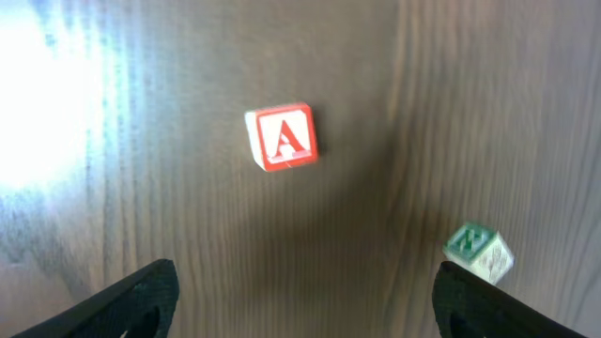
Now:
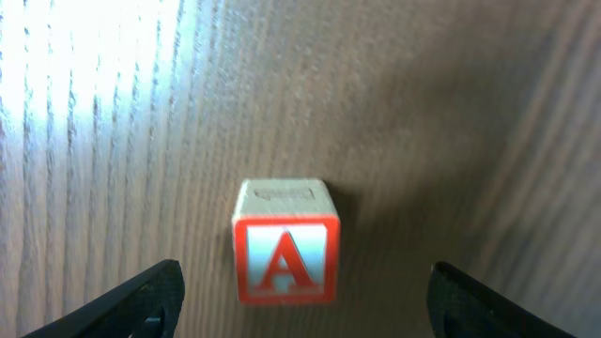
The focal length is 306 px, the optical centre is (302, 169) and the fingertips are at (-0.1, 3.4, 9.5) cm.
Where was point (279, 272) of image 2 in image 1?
[283, 145]
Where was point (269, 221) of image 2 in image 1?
[271, 112]
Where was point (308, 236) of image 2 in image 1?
[295, 119]
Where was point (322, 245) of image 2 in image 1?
[305, 124]
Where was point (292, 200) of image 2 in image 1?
[280, 106]
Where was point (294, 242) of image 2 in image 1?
[288, 126]
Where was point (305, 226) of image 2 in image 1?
[293, 112]
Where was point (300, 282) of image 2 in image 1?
[297, 149]
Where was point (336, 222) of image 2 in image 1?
[309, 110]
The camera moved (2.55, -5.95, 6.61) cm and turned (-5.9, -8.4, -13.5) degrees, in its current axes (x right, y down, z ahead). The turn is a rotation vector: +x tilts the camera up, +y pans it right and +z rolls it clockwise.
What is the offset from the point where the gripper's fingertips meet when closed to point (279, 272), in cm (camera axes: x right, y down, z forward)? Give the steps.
In image 1: (283, 145)
Lens distortion: small
Corrected for the turn = (283, 145) rotated by (5.9, 8.4, 13.5) degrees = (338, 115)
Shift in y = 115 − 272 = -157 px
Pixels from centre = 115 − 169 = -54 px
Depth = (focal length × move down − pixels from centre × move ahead) / shift = (306 × (-5.95) − (-54) × 6.61) / (-157) = (-1820.7 − (-356.94)) / (-157) = -1463.76 / (-157) = 9.3 cm
Right of the camera = (x − centre x) × depth / focal length = (279 − 302) × 9.3 / 306 = -0.7 cm
Down from the camera = (y − centre y) × depth / focal length = (272 − 169) × 9.3 / 306 = 3.1 cm
From the fingertips = (right, down, depth) − fingertips = (-0.7, 3.1, 9.3) − (-0.1, 3.4, 9.5) = (-0.6, -0.3, -0.2) cm
Between the fingers? yes
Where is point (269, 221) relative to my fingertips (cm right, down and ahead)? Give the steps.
In image 1: (271, 112)
Lens distortion: small
Corrected for the turn = (271, 112) rotated by (5.9, 8.4, 13.5) degrees = (334, 78)
Shift in y = 78 − 221 = -143 px
Pixels from centre = 78 − 169 = -91 px
Depth = (focal length × move down − pixels from centre × move ahead) / shift = (306 × (-5.95) − (-91) × 6.61) / (-143) = (-1820.7 − (-601.51)) / (-143) = -1219.19 / (-143) = 8.5 cm
Right of the camera = (x − centre x) × depth / focal length = (269 − 302) × 8.5 / 306 = -0.9 cm
Down from the camera = (y − centre y) × depth / focal length = (221 − 169) × 8.5 / 306 = 1.4 cm
From the fingertips = (right, down, depth) − fingertips = (-0.9, 1.4, 8.5) − (-0.1, 3.4, 9.5) = (-0.8, -2.0, -1.0) cm
Between the fingers? no
